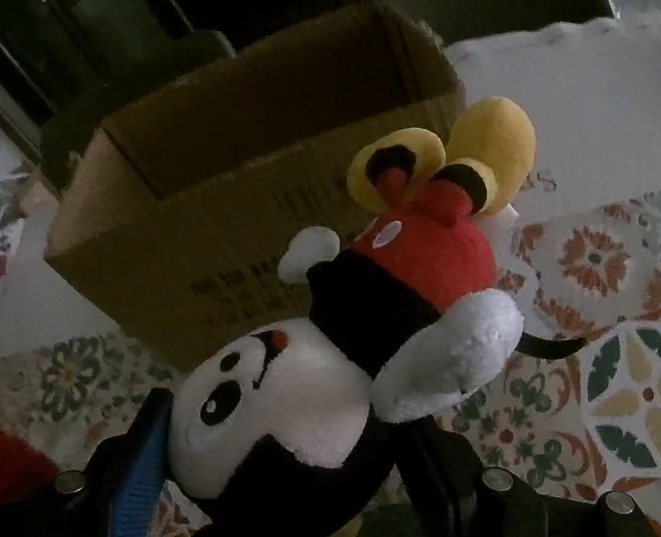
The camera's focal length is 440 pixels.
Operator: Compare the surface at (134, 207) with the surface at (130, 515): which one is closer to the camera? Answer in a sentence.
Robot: For the surface at (134, 207) versus the surface at (130, 515), closer to the camera is the surface at (130, 515).
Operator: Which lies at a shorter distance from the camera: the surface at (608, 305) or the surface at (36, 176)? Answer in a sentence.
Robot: Of the surface at (608, 305) and the surface at (36, 176), the shallower in depth is the surface at (608, 305).
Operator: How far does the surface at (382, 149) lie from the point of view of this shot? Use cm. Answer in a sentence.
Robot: The surface at (382, 149) is at a depth of 13.2 cm.
